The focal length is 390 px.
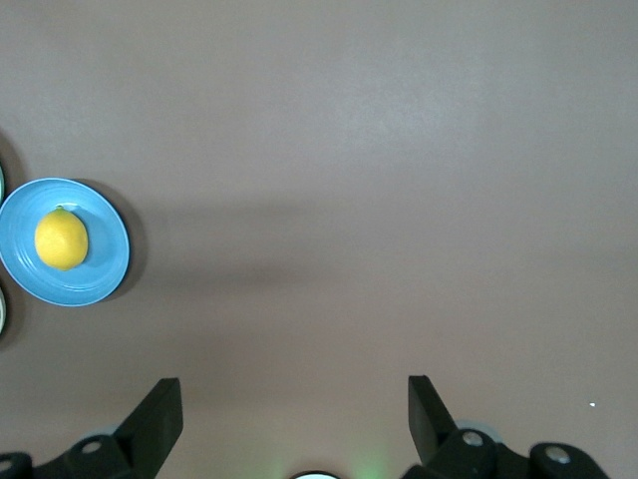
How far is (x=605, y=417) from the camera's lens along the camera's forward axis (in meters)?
0.657

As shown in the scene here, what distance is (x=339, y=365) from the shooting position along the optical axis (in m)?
0.641

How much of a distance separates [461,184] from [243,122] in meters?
0.331

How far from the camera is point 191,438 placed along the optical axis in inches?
26.66

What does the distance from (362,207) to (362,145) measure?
0.090 metres

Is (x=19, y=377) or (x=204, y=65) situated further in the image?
(x=19, y=377)

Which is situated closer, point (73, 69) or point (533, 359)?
point (73, 69)

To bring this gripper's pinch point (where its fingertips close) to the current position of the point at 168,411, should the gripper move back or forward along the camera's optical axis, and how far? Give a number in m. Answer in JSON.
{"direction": "back", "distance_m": 0.027}

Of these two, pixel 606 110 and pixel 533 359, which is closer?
pixel 606 110

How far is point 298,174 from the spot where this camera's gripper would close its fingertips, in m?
0.437

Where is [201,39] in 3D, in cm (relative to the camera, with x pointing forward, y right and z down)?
(53.0, -16.5, -27.9)

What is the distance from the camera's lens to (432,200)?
1.890ft

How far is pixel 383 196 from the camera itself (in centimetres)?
57.6

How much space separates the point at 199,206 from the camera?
0.583m

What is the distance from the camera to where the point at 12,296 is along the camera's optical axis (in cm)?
62.0

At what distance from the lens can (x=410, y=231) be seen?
1.927 ft

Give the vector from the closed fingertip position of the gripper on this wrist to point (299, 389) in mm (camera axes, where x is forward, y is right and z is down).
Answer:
(488, -26, 192)

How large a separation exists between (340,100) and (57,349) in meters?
0.613

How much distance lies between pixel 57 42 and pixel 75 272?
334 millimetres

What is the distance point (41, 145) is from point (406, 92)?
53.9cm

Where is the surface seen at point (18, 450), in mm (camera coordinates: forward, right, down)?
(687, -542, 375)

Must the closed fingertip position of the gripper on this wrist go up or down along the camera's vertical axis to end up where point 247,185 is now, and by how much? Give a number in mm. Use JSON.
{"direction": "up", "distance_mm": 143}

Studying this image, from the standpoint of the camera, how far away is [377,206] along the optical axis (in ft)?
1.900

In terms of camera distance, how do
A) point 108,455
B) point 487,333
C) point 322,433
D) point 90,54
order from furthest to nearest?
point 322,433 → point 487,333 → point 90,54 → point 108,455

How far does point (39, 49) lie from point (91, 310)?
39.3cm

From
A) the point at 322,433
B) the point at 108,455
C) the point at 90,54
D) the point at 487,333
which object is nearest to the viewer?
the point at 108,455

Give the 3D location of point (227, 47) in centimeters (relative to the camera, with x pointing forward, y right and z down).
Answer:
(53.2, -13.0, -26.9)
